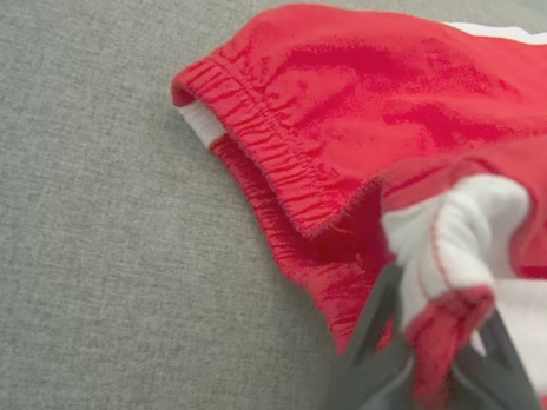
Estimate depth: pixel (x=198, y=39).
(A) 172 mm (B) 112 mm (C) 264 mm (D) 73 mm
(C)
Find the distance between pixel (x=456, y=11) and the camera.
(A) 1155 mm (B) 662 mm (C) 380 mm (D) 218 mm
(C)
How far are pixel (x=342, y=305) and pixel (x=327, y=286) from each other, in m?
0.011 m.
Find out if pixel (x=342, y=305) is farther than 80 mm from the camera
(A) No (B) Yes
(B)
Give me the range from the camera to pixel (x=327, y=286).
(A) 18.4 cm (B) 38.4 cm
(A)
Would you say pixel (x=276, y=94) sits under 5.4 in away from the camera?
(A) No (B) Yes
(A)
